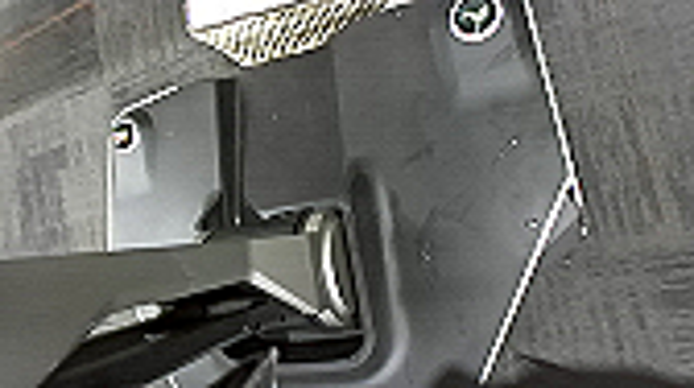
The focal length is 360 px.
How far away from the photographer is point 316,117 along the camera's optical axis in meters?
0.502

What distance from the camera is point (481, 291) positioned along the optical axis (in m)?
0.370

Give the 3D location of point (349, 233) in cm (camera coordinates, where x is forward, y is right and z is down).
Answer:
(41.7, 1.4, 4.2)

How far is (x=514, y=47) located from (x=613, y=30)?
0.347 m

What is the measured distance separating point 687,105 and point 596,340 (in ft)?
1.295

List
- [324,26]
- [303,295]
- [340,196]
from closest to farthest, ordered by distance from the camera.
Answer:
[303,295] < [340,196] < [324,26]

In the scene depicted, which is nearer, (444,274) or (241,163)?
(444,274)

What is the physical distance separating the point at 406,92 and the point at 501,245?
0.200m

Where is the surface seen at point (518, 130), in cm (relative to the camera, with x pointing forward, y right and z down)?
(37.2, 18.8, -7.0)

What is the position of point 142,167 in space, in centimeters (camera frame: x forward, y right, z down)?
(56.6, -30.6, -4.7)

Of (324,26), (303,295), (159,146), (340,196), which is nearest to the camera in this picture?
(303,295)

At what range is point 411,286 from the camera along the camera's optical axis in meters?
0.394

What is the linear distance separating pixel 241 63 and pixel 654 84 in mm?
764

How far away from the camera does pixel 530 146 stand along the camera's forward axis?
14.40 inches

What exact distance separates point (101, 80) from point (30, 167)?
38.2 cm

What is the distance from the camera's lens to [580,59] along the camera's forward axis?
0.597 m

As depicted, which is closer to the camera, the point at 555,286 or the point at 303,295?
the point at 303,295

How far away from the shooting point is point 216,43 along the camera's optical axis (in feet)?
2.321

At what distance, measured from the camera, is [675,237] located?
55.1 cm

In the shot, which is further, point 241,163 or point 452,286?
point 241,163

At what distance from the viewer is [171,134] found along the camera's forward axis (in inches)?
21.86

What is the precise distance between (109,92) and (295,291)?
3.040ft

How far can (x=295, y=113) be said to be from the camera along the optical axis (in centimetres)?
51.8
